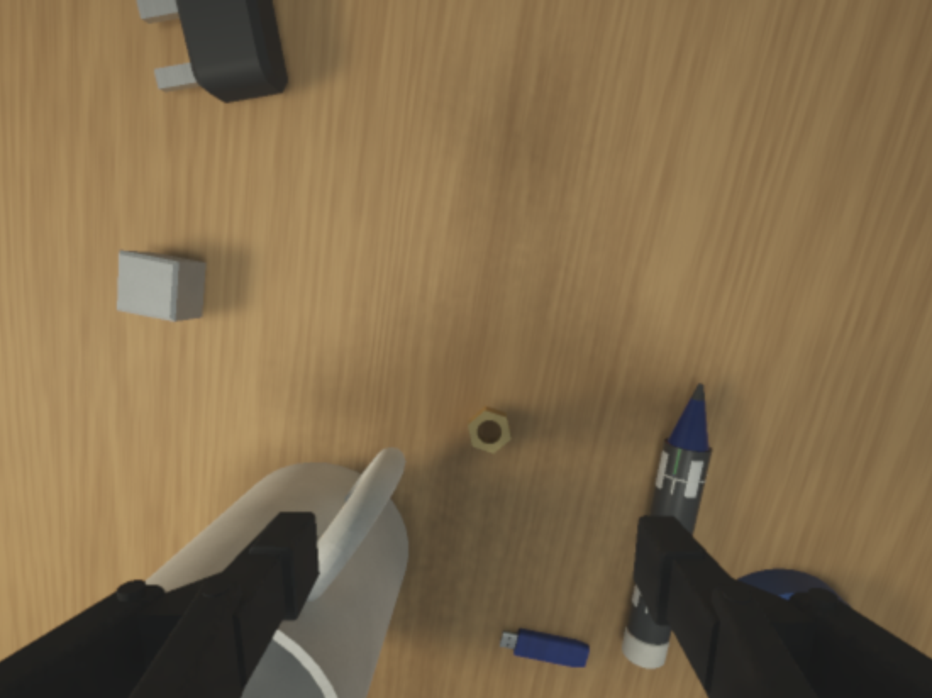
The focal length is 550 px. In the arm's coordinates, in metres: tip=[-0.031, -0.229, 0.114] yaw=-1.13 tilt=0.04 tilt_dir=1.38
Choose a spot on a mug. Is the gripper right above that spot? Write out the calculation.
Mug: at (326, 636)
Going straight down, the gripper lands at: (485, 429)
Offset right in the picture ≈ -0.041 m
Offset up in the picture ≈ -0.033 m
Picture right, in the arm's axes = (cos(yaw), sin(yaw)) = (cos(-1.13), sin(-1.13)) = (0.427, -0.904)
Picture up, in the arm's axes = (-sin(yaw), cos(yaw)) = (0.904, 0.427)
Move = offset right × picture right + offset up × picture up = -0.041 × (0.427, -0.904) + (-0.033) × (0.904, 0.427) = (-0.047, 0.023) m
Target = tip + move = (-0.031, -0.229) + (-0.047, 0.023) = (-0.078, -0.206) m
Length of the move = √((-0.047)² + 0.023²) = 0.052 m
Lined up (within 0.02 m)? 0.052 ≥ 0.02, so no
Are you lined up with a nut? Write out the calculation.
Nut: at (485, 441)
Going straight down, the gripper lands at: (485, 429)
Offset right in the picture ≈ 0.001 m
Offset up in the picture ≈ -0.004 m
Picture right, in the arm's axes = (cos(yaw), sin(yaw)) = (cos(-1.13), sin(-1.13)) = (0.427, -0.904)
Picture up, in the arm's axes = (-sin(yaw), cos(yaw)) = (0.904, 0.427)
Move = offset right × picture right + offset up × picture up = 0.001 × (0.427, -0.904) + (-0.004) × (0.904, 0.427) = (-0.003, -0.003) m
Target = tip + move = (-0.031, -0.229) + (-0.003, -0.003) = (-0.034, -0.232) m
Length of the move = √((-0.003)² + (-0.003)²) = 0.004 m
Lined up (within 0.02 m)? 0.004 < 0.02, so yes
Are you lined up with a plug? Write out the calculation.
Plug: at (546, 648)
Going straight down, the gripper lands at: (485, 429)
Offset right in the picture ≈ 0.029 m
Offset up in the picture ≈ -0.101 m
Picture right, in the arm's axes = (cos(yaw), sin(yaw)) = (cos(-1.13), sin(-1.13)) = (0.427, -0.904)
Picture up, in the arm's axes = (-sin(yaw), cos(yaw)) = (0.904, 0.427)
Move = offset right × picture right + offset up × picture up = 0.029 × (0.427, -0.904) + (-0.101) × (0.904, 0.427) = (-0.079, -0.069) m
Target = tip + move = (-0.031, -0.229) + (-0.079, -0.069) = (-0.110, -0.298) m
Length of the move = √((-0.079)² + (-0.069)²) = 0.105 m
Lined up (within 0.02 m)? 0.105 ≥ 0.02, so no
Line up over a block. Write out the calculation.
Block: at (160, 285)
Going straight down, the gripper lands at: (485, 429)
Offset right in the picture ≈ -0.119 m
Offset up in the picture ≈ 0.059 m
Picture right, in the arm's axes = (cos(yaw), sin(yaw)) = (cos(-1.13), sin(-1.13)) = (0.427, -0.904)
Picture up, in the arm's axes = (-sin(yaw), cos(yaw)) = (0.904, 0.427)
Move = offset right × picture right + offset up × picture up = -0.119 × (0.427, -0.904) + 0.059 × (0.904, 0.427) = (0.003, 0.133) m
Target = tip + move = (-0.031, -0.229) + (0.003, 0.133) = (-0.028, -0.096) m
Length of the move = √(0.003² + 0.133²) = 0.133 m
Lined up before the move (within 0.02 m)? 0.133 ≥ 0.02, so no
